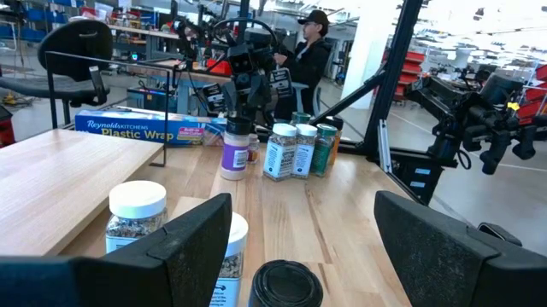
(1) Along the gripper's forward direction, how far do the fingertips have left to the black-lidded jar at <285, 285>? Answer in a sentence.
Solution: Depth-wise, along the approach, the black-lidded jar at <285, 285> lies in front of the fingers by 50 mm.
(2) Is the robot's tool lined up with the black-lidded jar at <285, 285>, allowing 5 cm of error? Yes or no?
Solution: No
